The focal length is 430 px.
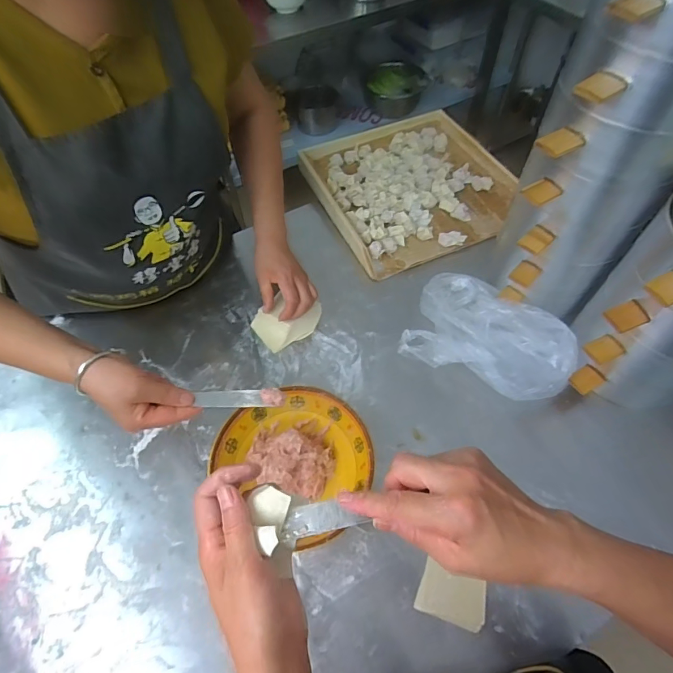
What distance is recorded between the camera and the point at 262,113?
690 mm

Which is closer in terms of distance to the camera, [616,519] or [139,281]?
[139,281]

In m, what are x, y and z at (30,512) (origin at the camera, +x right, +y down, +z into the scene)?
(-0.410, 0.236, 0.579)

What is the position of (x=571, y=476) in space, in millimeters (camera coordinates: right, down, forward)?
(404, 241, 741)

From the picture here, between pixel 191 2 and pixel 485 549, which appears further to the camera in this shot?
pixel 191 2

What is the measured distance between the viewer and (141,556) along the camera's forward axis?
1.790 ft

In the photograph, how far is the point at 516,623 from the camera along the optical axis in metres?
0.501

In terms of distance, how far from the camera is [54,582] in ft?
1.764

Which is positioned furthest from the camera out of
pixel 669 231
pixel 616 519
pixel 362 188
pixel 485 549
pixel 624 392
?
pixel 362 188

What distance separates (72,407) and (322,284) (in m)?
0.450

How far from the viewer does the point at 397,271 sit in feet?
2.561

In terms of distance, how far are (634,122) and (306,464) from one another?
54.3 centimetres

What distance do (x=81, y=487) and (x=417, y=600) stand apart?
46.8 cm

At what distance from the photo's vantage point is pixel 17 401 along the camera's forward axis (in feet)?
2.217

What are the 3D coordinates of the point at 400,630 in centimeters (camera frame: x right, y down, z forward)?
(7.5, 34.1, 50.0)

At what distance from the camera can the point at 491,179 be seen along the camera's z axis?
87.7 cm

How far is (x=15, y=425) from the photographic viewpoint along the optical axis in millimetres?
645

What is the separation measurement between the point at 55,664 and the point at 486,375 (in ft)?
2.118

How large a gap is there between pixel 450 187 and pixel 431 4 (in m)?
1.201

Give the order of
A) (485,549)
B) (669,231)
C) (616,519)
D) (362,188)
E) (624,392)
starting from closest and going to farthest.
1. (485,549)
2. (669,231)
3. (624,392)
4. (616,519)
5. (362,188)

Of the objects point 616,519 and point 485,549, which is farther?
point 616,519

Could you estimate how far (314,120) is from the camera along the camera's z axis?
1.677 meters

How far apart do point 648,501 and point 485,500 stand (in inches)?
23.49
